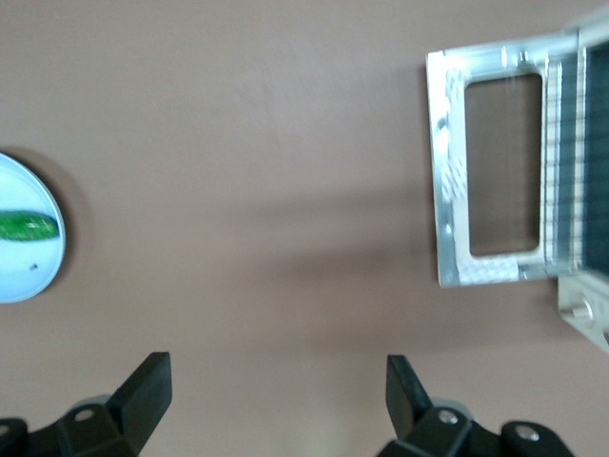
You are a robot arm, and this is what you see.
Tell me the distance from the viewpoint to point [310, 109].
18.9 inches
What's the depth of point [469, 374] in this frame?
22.1 inches
Which is farther away in this picture, point [27, 411] or point [282, 214]?
point [27, 411]
Camera-to-point [441, 99] range?
17.2 inches
Estimate the camera's range to point [5, 335].
23.0 inches
If I'm looking through this camera, how far away is point [584, 233]?
18.0 inches
I want to know how far point [584, 233] is from point [282, 214].
15.4 inches
